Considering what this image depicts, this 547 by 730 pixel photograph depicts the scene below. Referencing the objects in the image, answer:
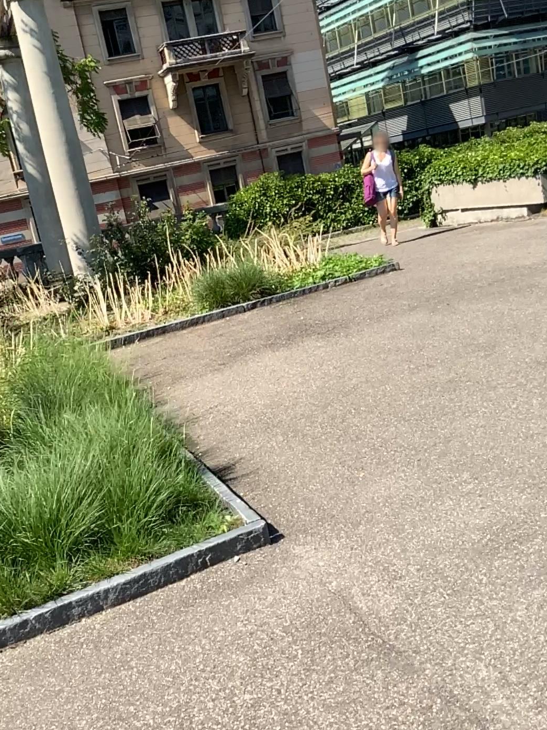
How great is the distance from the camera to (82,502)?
11.1 feet

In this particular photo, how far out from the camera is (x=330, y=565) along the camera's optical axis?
3055 millimetres

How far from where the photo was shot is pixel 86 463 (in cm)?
345

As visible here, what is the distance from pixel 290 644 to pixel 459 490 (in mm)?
1124

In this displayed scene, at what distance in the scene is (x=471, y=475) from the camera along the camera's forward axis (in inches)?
139

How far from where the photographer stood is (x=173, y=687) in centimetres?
253

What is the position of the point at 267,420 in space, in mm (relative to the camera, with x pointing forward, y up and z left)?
(4741, -314, 35)

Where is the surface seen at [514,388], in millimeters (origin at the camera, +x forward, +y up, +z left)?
(4480, -126, -1286)

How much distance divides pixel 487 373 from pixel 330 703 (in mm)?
2907

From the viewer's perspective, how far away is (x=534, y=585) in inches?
103

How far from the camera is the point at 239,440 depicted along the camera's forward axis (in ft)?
14.7

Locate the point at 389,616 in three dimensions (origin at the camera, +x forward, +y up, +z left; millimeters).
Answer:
(2636, -784, -360)

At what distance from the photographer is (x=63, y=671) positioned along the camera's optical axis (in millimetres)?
2745

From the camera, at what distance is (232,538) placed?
333 centimetres
